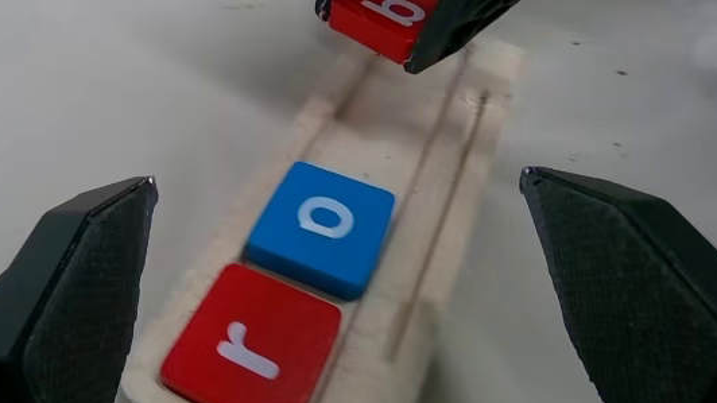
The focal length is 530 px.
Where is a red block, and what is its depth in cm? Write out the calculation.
Location: (250, 353)
Opposite edges: (191, 319), (316, 382)
Size in pixels = √((316 - 191)² + (382 - 319)²) = 140 px
Physical size ≈ 2.8 cm
Depth = focal length × physical size / size in pixels = 530 × 2.8 / 140 = 10.6 cm
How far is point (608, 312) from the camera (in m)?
0.076
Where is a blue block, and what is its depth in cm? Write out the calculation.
Location: (318, 232)
Opposite edges: (267, 205), (379, 251)
Size in pixels = √((379 - 267)² + (251 - 205)²) = 121 px
Physical size ≈ 2.9 cm
Depth = focal length × physical size / size in pixels = 530 × 2.9 / 121 = 12.7 cm
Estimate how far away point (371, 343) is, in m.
0.112
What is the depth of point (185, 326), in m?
0.107
